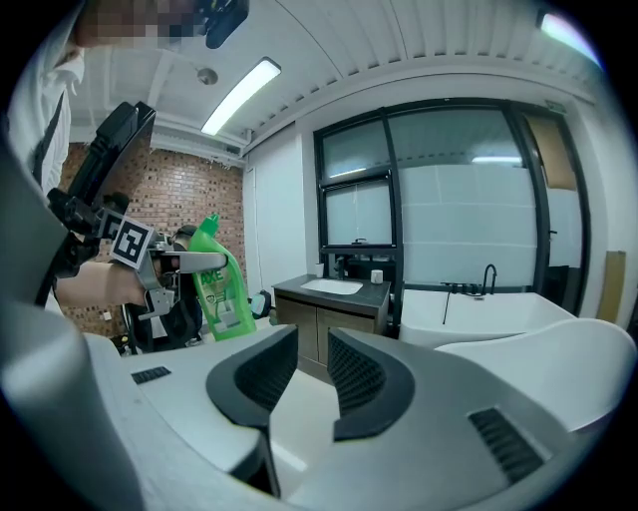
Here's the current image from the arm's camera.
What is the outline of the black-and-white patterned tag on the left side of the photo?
Square
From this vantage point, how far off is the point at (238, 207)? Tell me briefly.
About 2.33 m.
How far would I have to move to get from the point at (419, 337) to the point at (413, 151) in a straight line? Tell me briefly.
approx 1.71 m
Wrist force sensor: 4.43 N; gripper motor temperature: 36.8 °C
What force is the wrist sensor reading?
4.43 N
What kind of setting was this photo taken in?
It was taken indoors in a bathroom-like room.
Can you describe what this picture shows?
A wide-angle view past a gripper's black-padded jaws shows a person on the left, a second gripping device by a green bottle, a sink cabinet, a white bathtub and black-framed windows.
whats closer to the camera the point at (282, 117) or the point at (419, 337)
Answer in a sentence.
Pretty sure it's the point at (419, 337).
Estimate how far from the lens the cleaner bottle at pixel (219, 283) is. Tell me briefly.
Close to 0.23 m.
